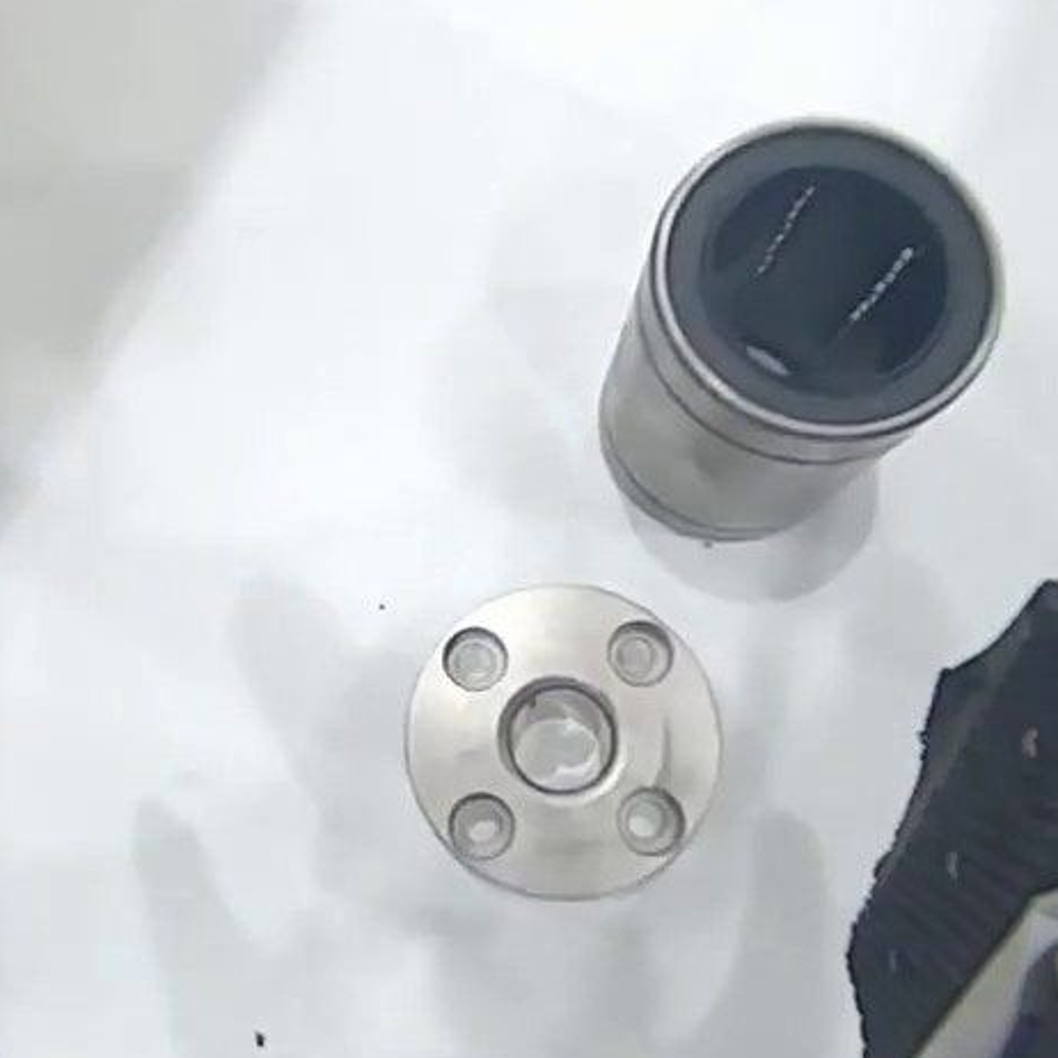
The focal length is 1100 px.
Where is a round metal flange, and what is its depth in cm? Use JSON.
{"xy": [566, 738], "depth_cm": 21.2}
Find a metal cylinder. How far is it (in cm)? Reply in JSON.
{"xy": [809, 321], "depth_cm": 18.5}
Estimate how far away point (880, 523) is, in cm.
21.4
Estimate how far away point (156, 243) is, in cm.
23.9
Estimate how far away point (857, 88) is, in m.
0.231
